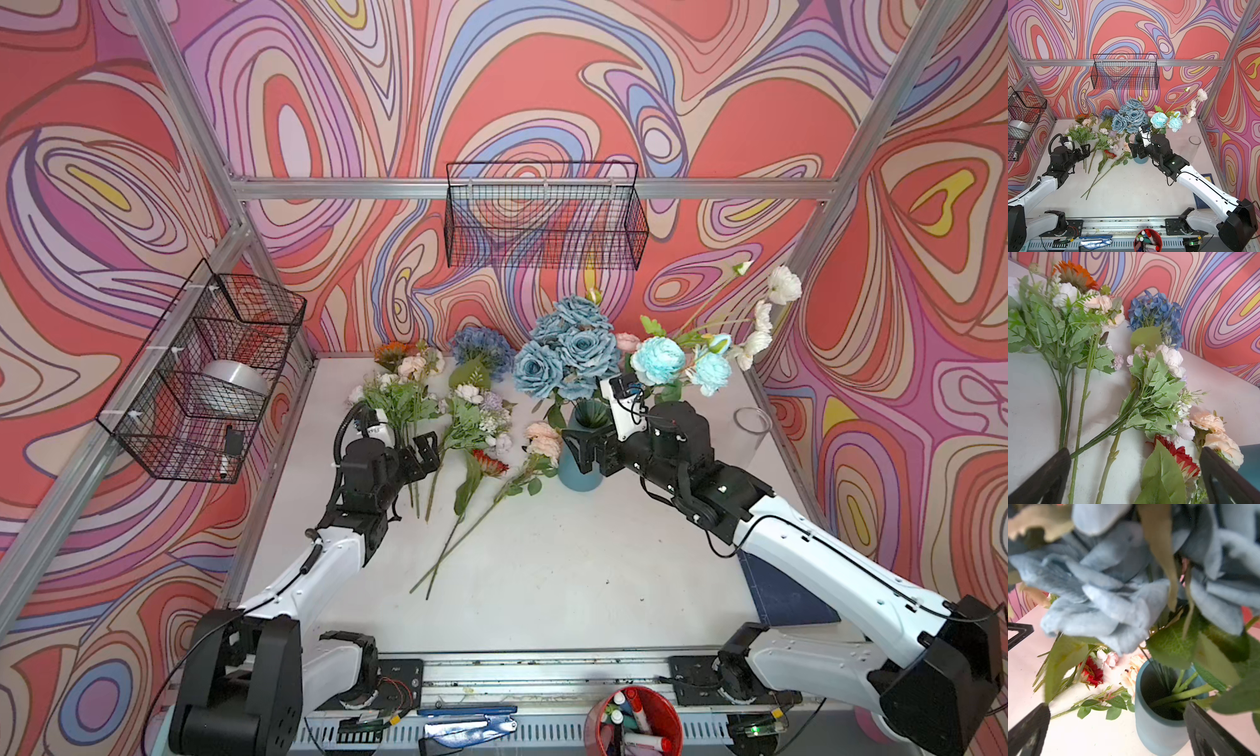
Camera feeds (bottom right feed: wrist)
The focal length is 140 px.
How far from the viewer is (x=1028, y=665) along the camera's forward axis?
41.6 centimetres

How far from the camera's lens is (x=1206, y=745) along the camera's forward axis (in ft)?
0.28

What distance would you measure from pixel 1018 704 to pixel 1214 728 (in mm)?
465

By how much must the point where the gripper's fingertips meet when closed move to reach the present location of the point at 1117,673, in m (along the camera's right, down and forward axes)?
(-0.035, 0.062, 0.297)

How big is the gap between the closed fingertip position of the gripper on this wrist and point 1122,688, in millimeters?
266

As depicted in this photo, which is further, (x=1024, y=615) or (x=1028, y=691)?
(x=1024, y=615)

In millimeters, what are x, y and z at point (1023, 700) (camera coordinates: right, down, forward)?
(-302, 180, 351)

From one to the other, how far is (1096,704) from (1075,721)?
2.53 inches

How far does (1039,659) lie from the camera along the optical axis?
0.43m

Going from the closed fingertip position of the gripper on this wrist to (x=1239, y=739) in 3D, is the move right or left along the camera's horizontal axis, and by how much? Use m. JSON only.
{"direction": "right", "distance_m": 0.213}

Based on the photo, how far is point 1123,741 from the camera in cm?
29.7

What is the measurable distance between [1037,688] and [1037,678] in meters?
0.03

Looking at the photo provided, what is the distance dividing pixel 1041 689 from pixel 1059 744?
5.78 inches

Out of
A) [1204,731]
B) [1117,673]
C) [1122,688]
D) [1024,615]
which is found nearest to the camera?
[1204,731]

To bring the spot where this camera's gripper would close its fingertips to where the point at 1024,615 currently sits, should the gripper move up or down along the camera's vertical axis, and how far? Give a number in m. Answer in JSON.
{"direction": "up", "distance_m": 0.112}

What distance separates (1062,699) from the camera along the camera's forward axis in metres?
0.35

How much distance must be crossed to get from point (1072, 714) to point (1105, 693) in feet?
0.33

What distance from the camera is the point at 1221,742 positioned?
71 millimetres

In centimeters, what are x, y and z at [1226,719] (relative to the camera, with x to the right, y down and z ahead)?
(18.8, 17.3, 32.0)

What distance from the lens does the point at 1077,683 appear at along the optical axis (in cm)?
37.5

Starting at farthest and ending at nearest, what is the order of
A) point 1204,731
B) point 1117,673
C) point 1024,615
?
point 1024,615, point 1117,673, point 1204,731

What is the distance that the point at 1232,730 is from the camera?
1.011 ft

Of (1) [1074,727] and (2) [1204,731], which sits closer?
(2) [1204,731]

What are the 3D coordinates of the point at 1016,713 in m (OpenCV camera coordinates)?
(-0.306, 0.204, 0.331)

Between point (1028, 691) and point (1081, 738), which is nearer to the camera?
point (1081, 738)

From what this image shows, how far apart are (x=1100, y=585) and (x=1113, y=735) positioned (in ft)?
1.10

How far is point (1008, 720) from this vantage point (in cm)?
32.1
